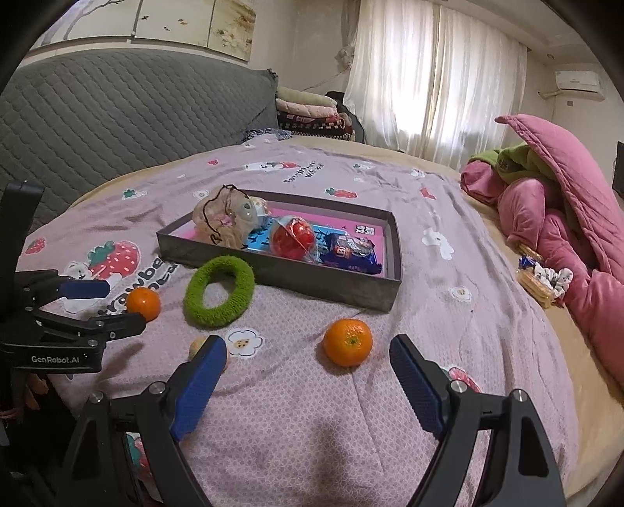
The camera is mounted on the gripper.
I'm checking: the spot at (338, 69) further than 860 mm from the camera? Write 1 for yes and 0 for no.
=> 1
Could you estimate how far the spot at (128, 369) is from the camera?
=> 148 mm
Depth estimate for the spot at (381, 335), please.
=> 208 mm
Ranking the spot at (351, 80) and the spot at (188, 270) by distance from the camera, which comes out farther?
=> the spot at (351, 80)
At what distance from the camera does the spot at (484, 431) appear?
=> 128 mm
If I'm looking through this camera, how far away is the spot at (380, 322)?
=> 222 mm
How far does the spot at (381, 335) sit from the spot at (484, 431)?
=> 139 mm
